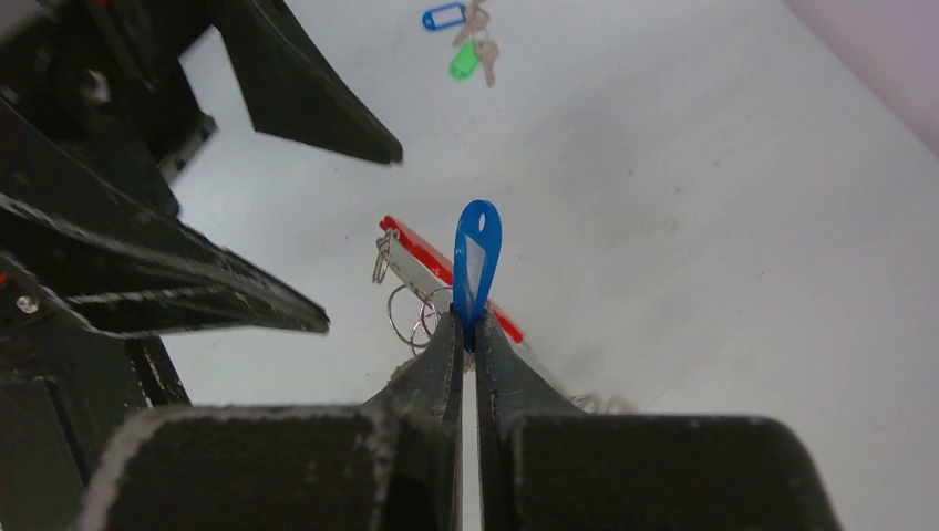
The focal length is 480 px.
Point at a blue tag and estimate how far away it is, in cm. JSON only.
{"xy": [477, 248], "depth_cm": 13.1}
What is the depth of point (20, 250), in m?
0.14
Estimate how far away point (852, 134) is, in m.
0.47
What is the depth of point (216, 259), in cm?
15.1
